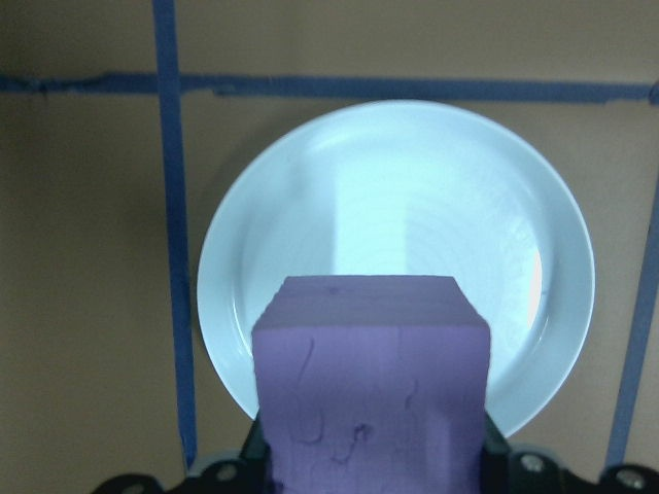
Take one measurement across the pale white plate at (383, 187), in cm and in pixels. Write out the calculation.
Real size ≈ 19.7 cm
Edges: (202, 250), (593, 277)
Size in pixels = sqrt((593 - 202)^2 + (277 - 250)^2) = 392 px
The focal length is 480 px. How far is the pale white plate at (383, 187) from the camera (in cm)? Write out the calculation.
Distance from the camera = focal length * real size / size in pixels = 480 * 19.7 / 392 = 24.1 cm
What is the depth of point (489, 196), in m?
0.236
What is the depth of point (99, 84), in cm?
22.6
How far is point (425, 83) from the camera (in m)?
0.227
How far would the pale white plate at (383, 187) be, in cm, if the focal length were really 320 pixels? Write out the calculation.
Distance from the camera = focal length * real size / size in pixels = 320 * 19.7 / 392 = 16.1 cm
